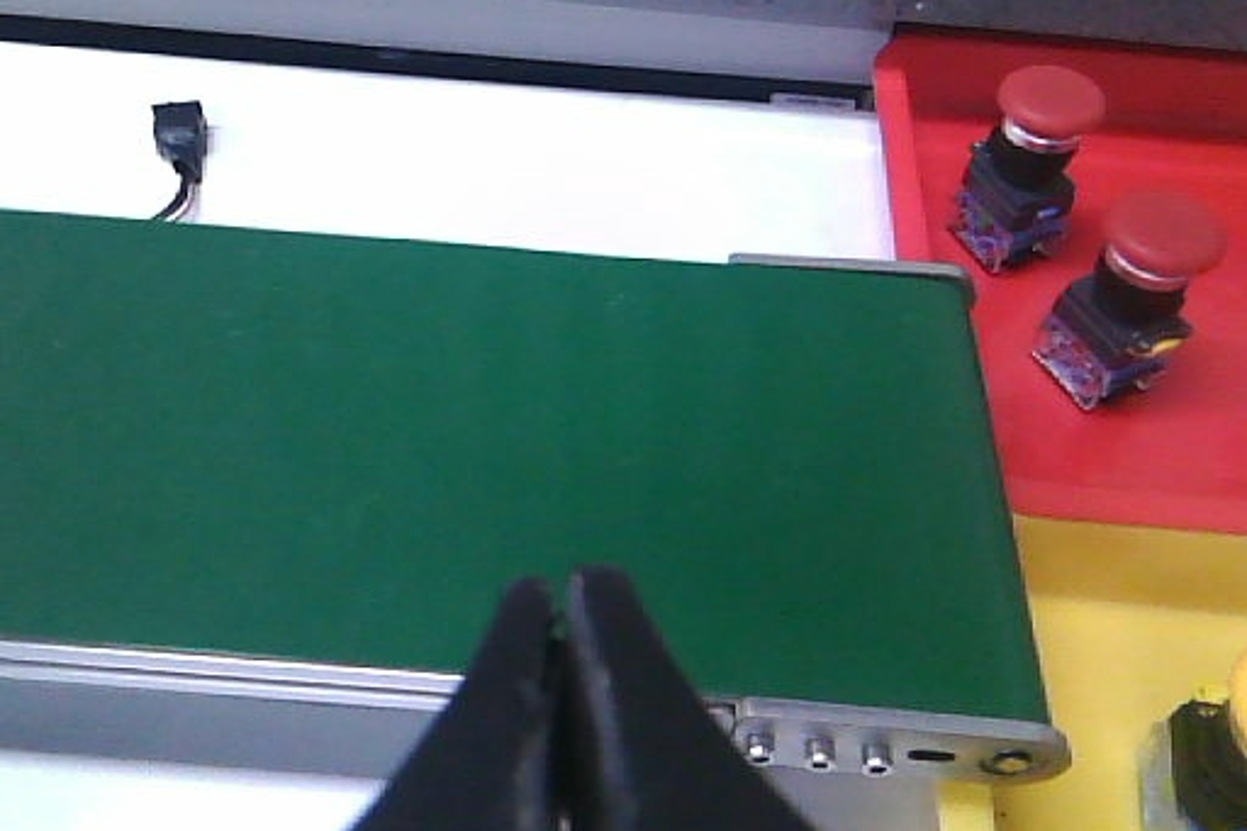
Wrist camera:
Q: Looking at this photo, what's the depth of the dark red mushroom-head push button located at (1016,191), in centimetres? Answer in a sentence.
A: Relative to the camera, the dark red mushroom-head push button located at (1016,191) sits at a depth of 45.5 centimetres.
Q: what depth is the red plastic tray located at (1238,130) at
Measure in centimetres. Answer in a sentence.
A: The depth of the red plastic tray located at (1238,130) is 52.9 centimetres.
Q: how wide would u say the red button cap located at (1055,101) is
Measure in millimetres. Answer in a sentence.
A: To grasp the red button cap located at (1055,101), the gripper must open about 36 millimetres.
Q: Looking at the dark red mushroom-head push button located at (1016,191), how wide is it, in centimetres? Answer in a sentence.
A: Measured across, the dark red mushroom-head push button located at (1016,191) comes to 3.8 centimetres.
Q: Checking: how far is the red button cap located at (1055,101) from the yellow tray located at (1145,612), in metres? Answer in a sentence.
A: The red button cap located at (1055,101) and the yellow tray located at (1145,612) sit about 0.179 metres from each other.
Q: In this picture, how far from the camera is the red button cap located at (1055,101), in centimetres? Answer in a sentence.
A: The red button cap located at (1055,101) sits 43.2 centimetres from the camera.
